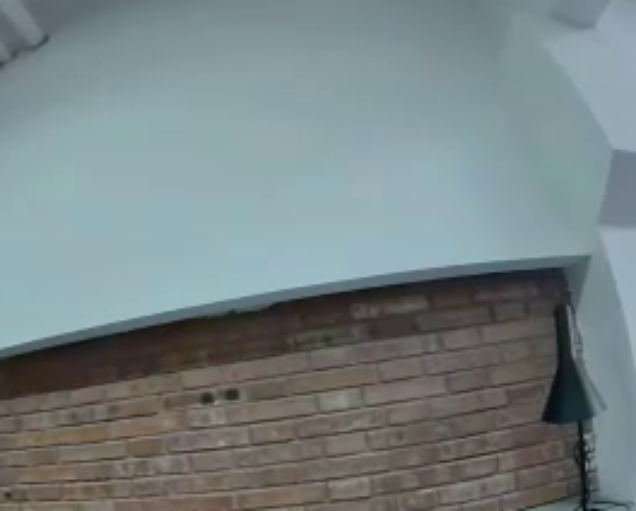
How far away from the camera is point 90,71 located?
1.203 meters

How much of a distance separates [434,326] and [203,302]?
640 mm

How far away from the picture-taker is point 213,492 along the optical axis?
792 mm

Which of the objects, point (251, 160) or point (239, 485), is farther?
point (251, 160)

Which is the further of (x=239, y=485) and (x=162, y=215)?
(x=162, y=215)

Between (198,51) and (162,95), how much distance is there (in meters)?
0.222

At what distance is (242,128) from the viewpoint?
42.98 inches

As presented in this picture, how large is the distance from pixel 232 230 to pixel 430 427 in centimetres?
74.1

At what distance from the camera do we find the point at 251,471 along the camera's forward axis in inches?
32.69

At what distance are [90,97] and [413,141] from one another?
1.046 metres

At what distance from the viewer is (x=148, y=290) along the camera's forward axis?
0.874 meters

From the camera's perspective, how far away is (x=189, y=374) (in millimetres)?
920

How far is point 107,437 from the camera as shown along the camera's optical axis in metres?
0.815

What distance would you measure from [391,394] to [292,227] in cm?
50.8

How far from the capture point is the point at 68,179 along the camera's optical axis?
1002 millimetres

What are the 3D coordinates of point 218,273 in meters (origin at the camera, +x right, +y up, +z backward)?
(-0.246, -0.038, -0.906)

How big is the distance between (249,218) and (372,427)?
640 millimetres

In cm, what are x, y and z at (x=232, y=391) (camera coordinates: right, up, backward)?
(-22.0, -36.0, -91.5)

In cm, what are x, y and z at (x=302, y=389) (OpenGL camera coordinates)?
(-3.0, -35.0, -93.9)

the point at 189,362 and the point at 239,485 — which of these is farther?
the point at 189,362

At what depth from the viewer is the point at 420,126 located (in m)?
1.142
